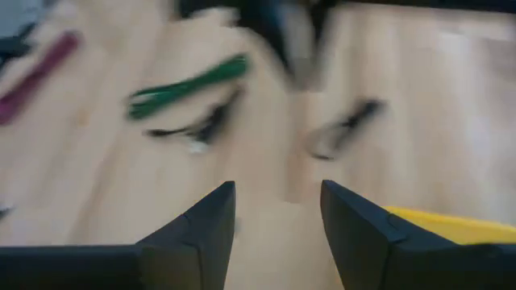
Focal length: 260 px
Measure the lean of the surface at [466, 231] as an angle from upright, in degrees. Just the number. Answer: 26
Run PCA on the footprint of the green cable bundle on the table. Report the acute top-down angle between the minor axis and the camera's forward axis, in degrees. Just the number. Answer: 22
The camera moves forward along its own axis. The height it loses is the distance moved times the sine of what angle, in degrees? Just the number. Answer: 63
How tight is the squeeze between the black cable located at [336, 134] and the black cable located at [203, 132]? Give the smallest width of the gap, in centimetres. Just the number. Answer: 9.2
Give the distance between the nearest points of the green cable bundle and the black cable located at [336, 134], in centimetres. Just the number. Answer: 11.8
